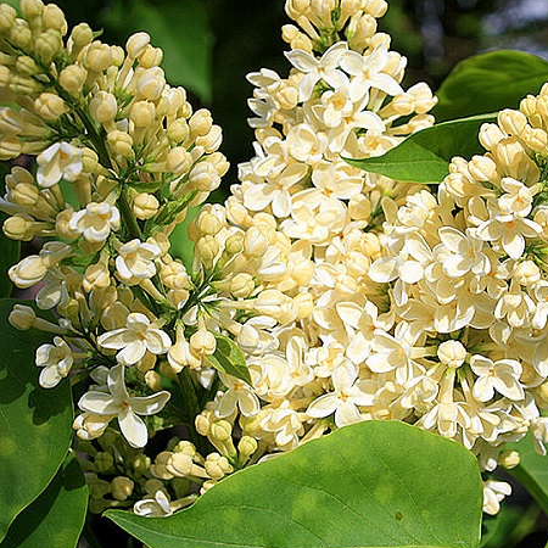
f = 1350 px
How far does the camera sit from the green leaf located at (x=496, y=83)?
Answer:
The camera sees the green leaf located at (x=496, y=83) at a depth of 0.447 m.
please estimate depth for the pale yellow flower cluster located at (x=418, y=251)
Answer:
In this image, the depth of the pale yellow flower cluster located at (x=418, y=251) is roughly 0.349 m.
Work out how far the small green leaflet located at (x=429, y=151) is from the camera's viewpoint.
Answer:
The depth of the small green leaflet located at (x=429, y=151) is 0.369 m.
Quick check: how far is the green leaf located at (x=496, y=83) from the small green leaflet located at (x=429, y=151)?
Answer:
Straight-line distance, the green leaf located at (x=496, y=83) to the small green leaflet located at (x=429, y=151): 0.088 m.
